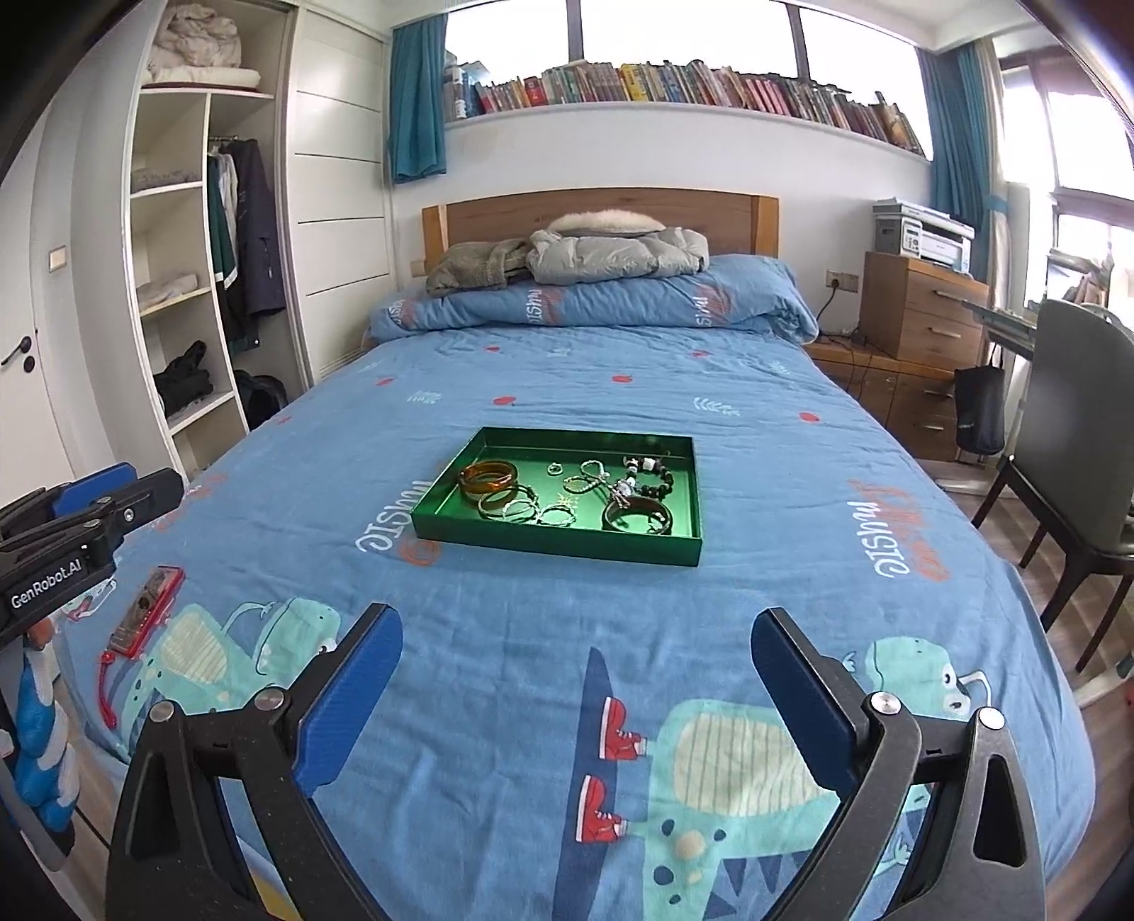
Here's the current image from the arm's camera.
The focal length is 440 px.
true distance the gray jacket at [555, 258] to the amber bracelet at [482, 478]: 103.5cm.
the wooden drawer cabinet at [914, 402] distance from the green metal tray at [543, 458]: 168.1cm.
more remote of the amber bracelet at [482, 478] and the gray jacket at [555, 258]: The gray jacket.
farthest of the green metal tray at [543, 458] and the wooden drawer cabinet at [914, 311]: The wooden drawer cabinet.
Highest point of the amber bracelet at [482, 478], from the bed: 2.1cm.
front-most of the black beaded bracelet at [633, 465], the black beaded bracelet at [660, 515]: The black beaded bracelet at [660, 515].
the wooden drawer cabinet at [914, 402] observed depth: 139.7cm.
